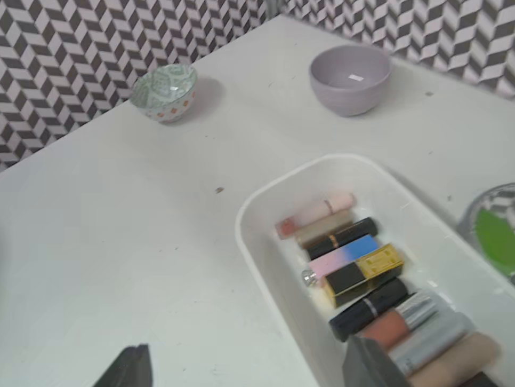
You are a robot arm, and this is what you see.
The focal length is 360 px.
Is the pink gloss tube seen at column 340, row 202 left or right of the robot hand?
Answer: Right.
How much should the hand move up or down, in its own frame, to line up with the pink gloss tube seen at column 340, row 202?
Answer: Down by 13.8 cm.
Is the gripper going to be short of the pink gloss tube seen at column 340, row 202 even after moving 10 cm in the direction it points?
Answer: Yes.
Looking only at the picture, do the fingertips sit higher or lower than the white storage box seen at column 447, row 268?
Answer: Lower.
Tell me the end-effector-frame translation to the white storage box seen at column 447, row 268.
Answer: Right by 18.2 cm, then down by 13.2 cm, then forward by 17.1 cm.
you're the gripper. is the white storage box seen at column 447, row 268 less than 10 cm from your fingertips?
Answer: No.
